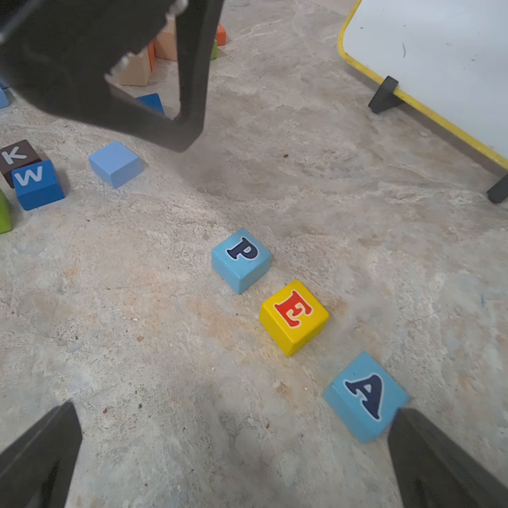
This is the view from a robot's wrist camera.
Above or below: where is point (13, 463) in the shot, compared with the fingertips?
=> Below
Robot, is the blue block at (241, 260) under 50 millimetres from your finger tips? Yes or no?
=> No
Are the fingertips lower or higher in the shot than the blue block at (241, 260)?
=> Lower
